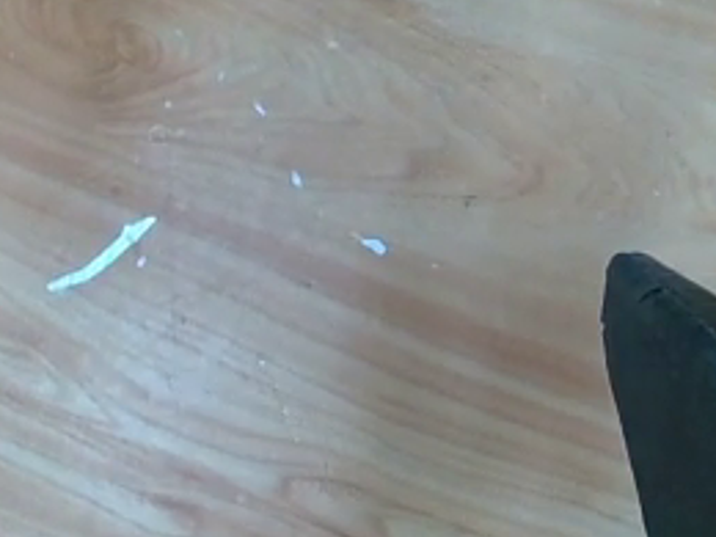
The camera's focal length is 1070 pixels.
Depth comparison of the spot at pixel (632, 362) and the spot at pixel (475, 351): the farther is the spot at pixel (475, 351).
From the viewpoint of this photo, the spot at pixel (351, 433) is 0.27 meters away.
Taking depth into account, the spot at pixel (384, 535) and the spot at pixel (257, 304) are 0.06 meters apart.
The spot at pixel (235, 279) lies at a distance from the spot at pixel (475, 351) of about 0.06 meters.
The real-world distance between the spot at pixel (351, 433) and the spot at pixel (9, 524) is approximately 0.09 meters.
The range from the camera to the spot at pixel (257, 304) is 0.28 meters.
